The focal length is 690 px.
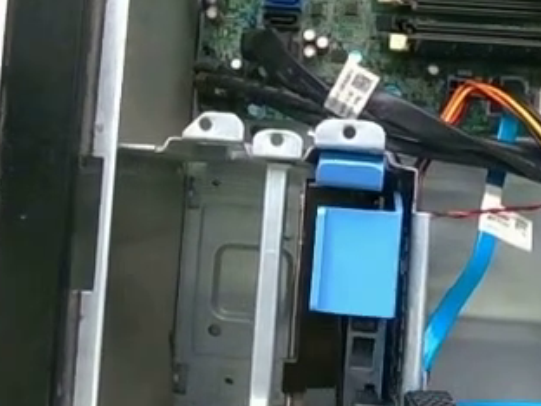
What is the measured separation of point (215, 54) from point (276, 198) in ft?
0.506

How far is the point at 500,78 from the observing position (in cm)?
28.0

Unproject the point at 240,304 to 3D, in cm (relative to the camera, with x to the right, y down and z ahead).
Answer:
(-1.4, 4.8, 33.4)

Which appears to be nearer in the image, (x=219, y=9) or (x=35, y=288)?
(x=35, y=288)

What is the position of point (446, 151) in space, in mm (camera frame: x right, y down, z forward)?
(64, -19, 246)

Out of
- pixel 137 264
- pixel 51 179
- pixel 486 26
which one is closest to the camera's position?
pixel 51 179

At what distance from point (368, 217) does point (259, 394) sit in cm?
5.3

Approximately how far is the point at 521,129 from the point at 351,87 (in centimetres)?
7.6

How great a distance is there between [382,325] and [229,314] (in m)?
0.167

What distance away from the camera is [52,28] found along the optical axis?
162 millimetres

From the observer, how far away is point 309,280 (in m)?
0.175

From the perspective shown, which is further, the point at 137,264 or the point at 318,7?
the point at 318,7

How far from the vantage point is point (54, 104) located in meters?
0.162

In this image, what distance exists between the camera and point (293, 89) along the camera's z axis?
0.841 ft

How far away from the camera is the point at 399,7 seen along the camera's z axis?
297mm

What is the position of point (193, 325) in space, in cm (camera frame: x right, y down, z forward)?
(-3.6, 5.8, 33.6)

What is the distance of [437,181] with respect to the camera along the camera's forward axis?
1.028ft

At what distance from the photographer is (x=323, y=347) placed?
0.176m

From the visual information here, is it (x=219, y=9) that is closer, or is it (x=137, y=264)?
(x=137, y=264)

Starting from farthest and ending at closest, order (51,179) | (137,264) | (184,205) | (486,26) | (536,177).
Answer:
(184,205) > (486,26) > (137,264) > (536,177) > (51,179)

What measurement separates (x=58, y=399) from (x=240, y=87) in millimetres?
140

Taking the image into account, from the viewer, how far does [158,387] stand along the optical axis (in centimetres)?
30.6

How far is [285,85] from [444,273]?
0.124 m
